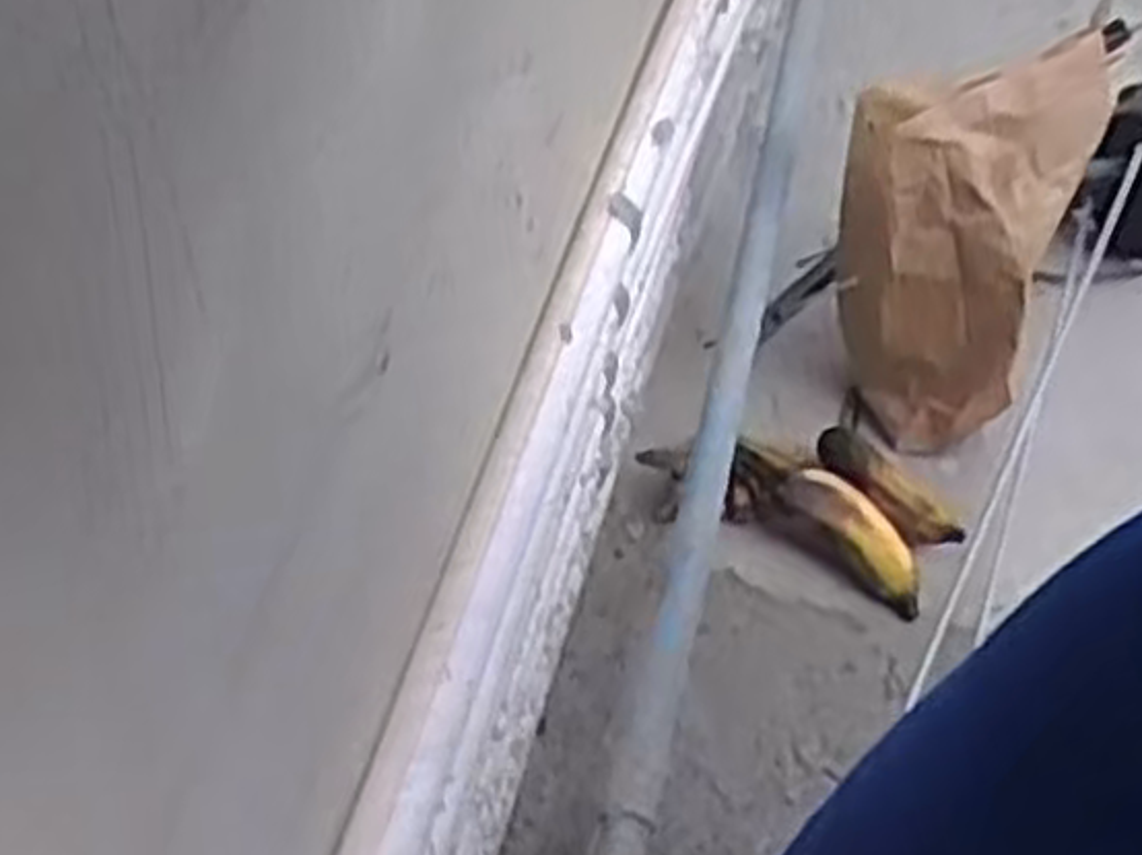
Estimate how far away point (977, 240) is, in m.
0.851
